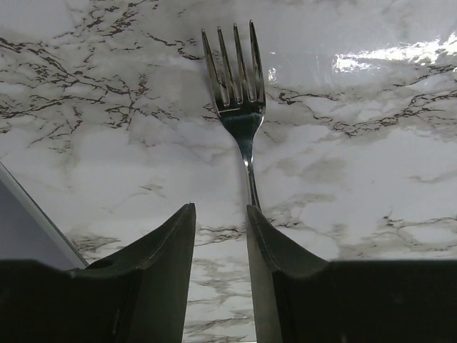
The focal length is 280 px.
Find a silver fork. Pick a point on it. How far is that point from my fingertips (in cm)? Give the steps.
Where the fingertips would meet: pixel (218, 210), depth ≈ 14.9 cm
Silver fork: pixel (240, 112), depth ≈ 14.9 cm
Ahead = object depth - fingertip depth = 14.9 - 14.9 = 0.0 cm
Right of the fingertips ≈ 1.2 cm
Down from the fingertips ≈ -5.2 cm
Straight-line distance = sqrt(ahead^2 + right^2 + down^2) = sqrt(0.0^2 + 1.2^2 + (-5.2)^2) = 5.3 cm
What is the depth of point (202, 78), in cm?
13.9
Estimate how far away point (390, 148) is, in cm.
16.6
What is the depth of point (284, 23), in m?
0.123
